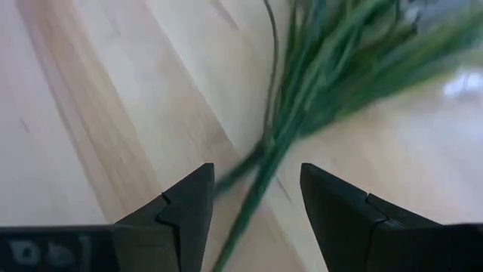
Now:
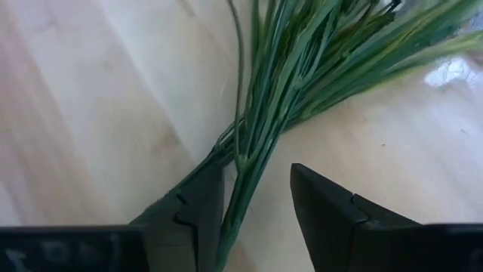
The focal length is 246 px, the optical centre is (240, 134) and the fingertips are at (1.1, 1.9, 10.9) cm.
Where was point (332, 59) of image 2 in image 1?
[360, 66]
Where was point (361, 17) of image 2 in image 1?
[387, 31]
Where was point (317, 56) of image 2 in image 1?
[341, 59]
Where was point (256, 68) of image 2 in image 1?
[287, 70]
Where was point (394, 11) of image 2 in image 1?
[417, 26]
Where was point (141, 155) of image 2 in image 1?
[194, 149]
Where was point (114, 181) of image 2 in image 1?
[172, 170]
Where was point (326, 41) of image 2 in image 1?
[351, 48]
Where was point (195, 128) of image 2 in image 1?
[239, 127]
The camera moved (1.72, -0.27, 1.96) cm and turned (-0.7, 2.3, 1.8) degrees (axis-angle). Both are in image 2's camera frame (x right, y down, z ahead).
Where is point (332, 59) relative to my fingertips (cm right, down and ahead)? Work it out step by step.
In image 1: (360, 66)
Lens distortion: small, but the shift is too small to rely on once the turn is undone
Depth by eye: about 13.0 cm
Right of the camera = (x - centre x) * depth / focal length = (332 - 240) * 13.0 / 246 = 4.9 cm
Down from the camera = (y - centre y) * depth / focal length = (59 - 134) * 13.0 / 246 = -4.0 cm
Offset = (right, down, depth) - fingertips = (4.9, -4.0, 13.0) - (1.1, 1.9, 10.9) = (3.8, -5.9, 2.1) cm
If I closed now, would that point be between the fingertips? no
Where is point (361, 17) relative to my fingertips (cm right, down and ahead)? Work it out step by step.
In image 1: (387, 31)
Lens distortion: small, but the shift is too small to rely on once the turn is undone
Depth by eye: about 13.9 cm
Right of the camera = (x - centre x) * depth / focal length = (361 - 240) * 13.9 / 246 = 6.8 cm
Down from the camera = (y - centre y) * depth / focal length = (17 - 134) * 13.9 / 246 = -6.6 cm
Offset = (right, down, depth) - fingertips = (6.8, -6.6, 13.9) - (1.1, 1.9, 10.9) = (5.7, -8.5, 3.0) cm
If I closed now, would that point be between the fingertips? no
